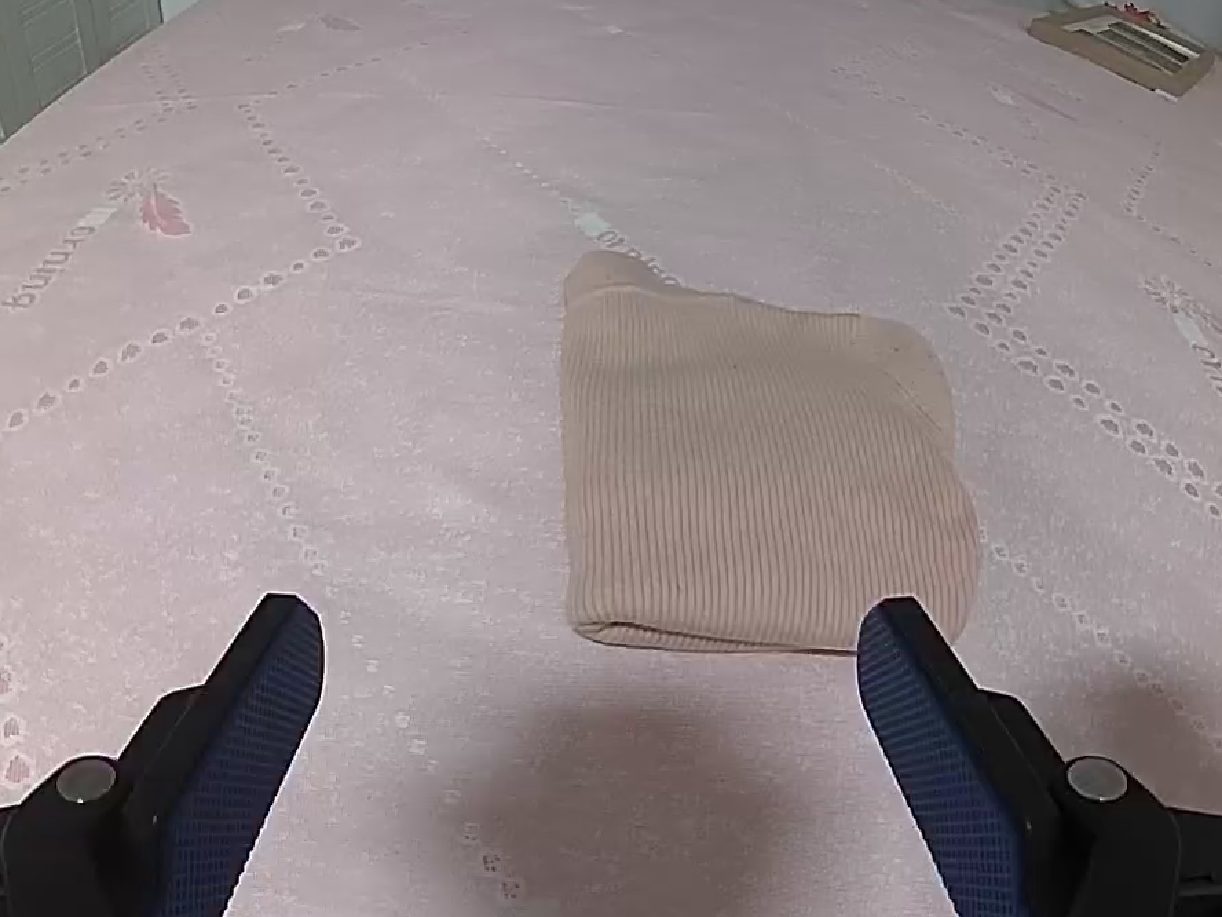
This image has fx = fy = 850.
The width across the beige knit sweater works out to 209 millimeters.
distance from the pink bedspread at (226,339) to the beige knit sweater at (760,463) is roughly 375 millimeters
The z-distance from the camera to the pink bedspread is 559 millimeters.
